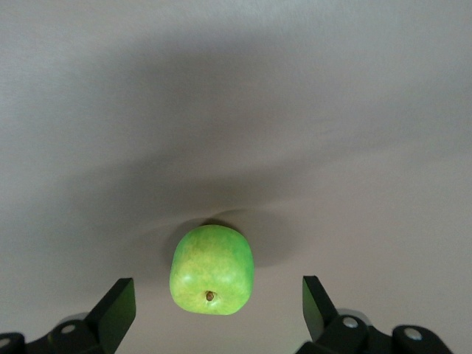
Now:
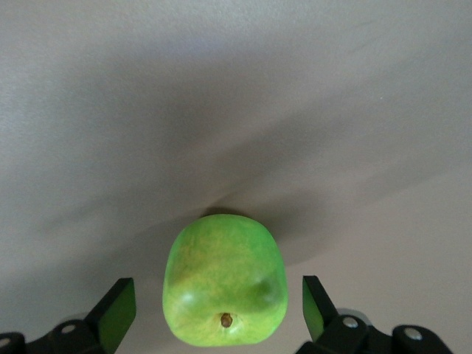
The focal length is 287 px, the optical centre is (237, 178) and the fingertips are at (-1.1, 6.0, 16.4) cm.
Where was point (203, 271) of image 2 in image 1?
[200, 263]
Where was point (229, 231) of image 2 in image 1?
[220, 239]
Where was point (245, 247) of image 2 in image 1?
[229, 251]
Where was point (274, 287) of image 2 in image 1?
[244, 279]
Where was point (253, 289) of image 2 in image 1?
[230, 278]
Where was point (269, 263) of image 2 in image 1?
[243, 264]
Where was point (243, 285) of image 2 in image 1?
[224, 275]
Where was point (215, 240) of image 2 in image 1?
[210, 243]
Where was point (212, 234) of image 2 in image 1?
[209, 239]
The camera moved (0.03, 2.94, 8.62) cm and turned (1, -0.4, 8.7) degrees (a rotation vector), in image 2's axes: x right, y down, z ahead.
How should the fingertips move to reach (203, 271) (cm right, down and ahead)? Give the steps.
Same point in image 1: (200, 263)
Lens distortion: small
Corrected for the turn = (200, 263) rotated by (-1, 0.4, -8.7) degrees = (216, 273)
Parallax in x = 216 − 203 = 13 px
Pixels from centre = 216 − 237 = -21 px
Depth = (focal length × move right − pixels from centre × move ahead) / parallax = (287 × 0.03 − (-21) × 8.62) / 13 = (8.61 − (-181.02)) / 13 = 189.63 / 13 = 14.6 cm
Right of the camera = (x − centre x) × depth / focal length = (203 − 237) × 14.6 / 287 = -1.7 cm
Down from the camera = (y − centre y) × depth / focal length = (271 − 178) × 14.6 / 287 = 4.7 cm
From the fingertips = (right, down, depth) − fingertips = (-1.7, 4.7, 14.6) − (-1.1, 6.0, 16.4) = (-0.6, -1.3, -1.8) cm
Would the fingertips close on that exact spot? maybe
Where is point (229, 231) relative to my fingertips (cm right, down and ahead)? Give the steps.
Same point in image 1: (220, 239)
Lens distortion: small
Corrected for the turn = (220, 239) rotated by (-1, 0.4, -8.7) degrees = (232, 246)
Parallax in y = 246 − 231 = 15 px
Pixels from centre = 246 − 178 = 68 px
Depth = (focal length × move down − pixels from centre × move ahead) / parallax = (287 × 2.94 − 68 × 8.62) / 15 = (843.78 − 586.16) / 15 = 257.62 / 15 = 17.2 cm
Right of the camera = (x − centre x) × depth / focal length = (229 − 237) × 17.2 / 287 = -0.5 cm
Down from the camera = (y − centre y) × depth / focal length = (231 − 178) × 17.2 / 287 = 3.2 cm
From the fingertips = (right, down, depth) − fingertips = (-0.5, 3.2, 17.2) − (-1.1, 6.0, 16.4) = (0.6, -2.8, 0.8) cm
Would the fingertips close on that exact spot? no
